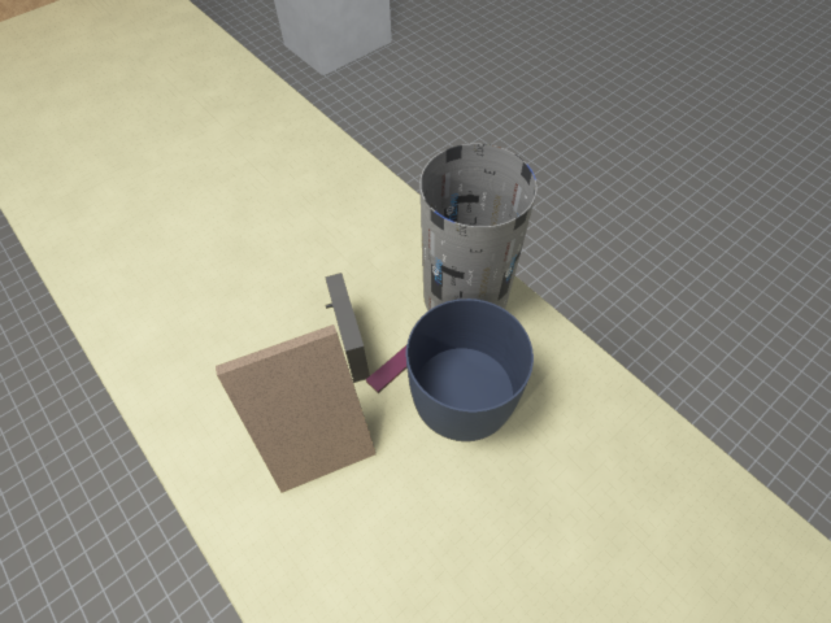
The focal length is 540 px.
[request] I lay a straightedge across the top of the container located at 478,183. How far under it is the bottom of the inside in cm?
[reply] 21.0
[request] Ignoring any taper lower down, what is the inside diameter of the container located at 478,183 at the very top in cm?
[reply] 12.0
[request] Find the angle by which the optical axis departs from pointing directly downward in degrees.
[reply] 32
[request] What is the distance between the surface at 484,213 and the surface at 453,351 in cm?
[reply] 18.1
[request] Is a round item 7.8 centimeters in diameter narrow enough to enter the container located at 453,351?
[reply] yes
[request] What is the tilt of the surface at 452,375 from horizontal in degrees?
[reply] 0
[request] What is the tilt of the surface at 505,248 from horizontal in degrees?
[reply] 89
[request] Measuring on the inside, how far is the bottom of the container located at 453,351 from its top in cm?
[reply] 10.7
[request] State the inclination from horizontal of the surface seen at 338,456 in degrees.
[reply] 70
